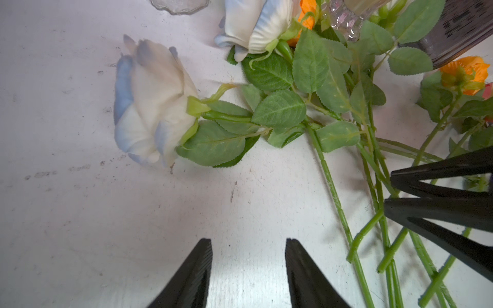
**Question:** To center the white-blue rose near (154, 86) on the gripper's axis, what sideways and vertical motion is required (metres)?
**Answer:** left 0.050 metres and up 0.075 metres

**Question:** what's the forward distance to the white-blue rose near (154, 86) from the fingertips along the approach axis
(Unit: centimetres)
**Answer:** 3.7 centimetres

